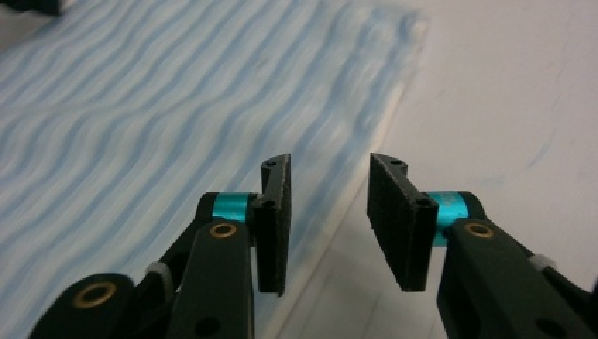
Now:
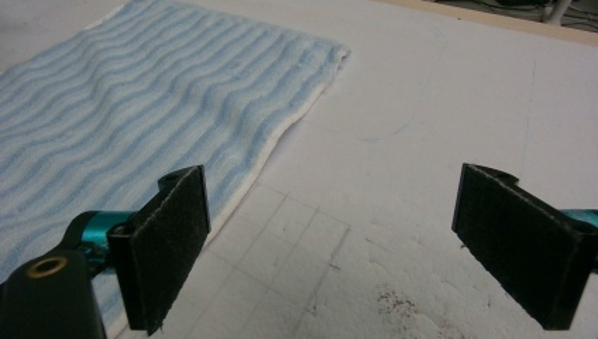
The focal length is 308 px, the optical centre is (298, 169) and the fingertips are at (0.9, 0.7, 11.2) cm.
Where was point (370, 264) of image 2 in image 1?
out of view
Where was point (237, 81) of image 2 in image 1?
[272, 90]
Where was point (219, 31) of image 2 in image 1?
[229, 5]
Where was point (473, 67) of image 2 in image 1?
out of view
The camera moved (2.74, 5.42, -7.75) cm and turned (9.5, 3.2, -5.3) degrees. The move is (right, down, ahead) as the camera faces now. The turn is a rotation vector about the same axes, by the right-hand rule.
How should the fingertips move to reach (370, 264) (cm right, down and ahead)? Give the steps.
Match in image 1: out of view, so can't triangulate
Depth ≈ 14.9 cm
Right of the camera = (x - centre x) × depth / focal length = (370 - 298) × 14.9 / 308 = 3.5 cm
Down from the camera = (y - centre y) × depth / focal length = (264 - 169) × 14.9 / 308 = 4.6 cm
From the fingertips = (right, down, depth) - fingertips = (3.5, 4.6, 14.9) - (0.9, 0.7, 11.2) = (2.6, 3.9, 3.7) cm
Is that point where the fingertips would close? no
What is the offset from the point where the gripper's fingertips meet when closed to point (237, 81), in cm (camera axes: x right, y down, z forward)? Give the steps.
Match in image 1: (272, 90)
Lens distortion: small
With the camera's turn undone = (272, 90) rotated by (-9.5, -3.2, 5.3) degrees = (260, 140)
Disparity in y = 140 - 81 = 59 px
Pixels from centre = 140 - 169 = -29 px
Depth = (focal length × move down - pixels from centre × move ahead) / disparity = (308 × 5.42 - (-29) × (-7.75)) / 59 = (1669.36 - 224.75) / 59 = 1444.61 / 59 = 24.5 cm
Right of the camera = (x - centre x) × depth / focal length = (237 - 298) × 24.5 / 308 = -4.9 cm
Down from the camera = (y - centre y) × depth / focal length = (81 - 169) × 24.5 / 308 = -7.0 cm
From the fingertips = (right, down, depth) - fingertips = (-4.9, -7.0, 24.5) - (0.9, 0.7, 11.2) = (-5.8, -7.7, 13.3) cm
Is that point where the fingertips would close? no
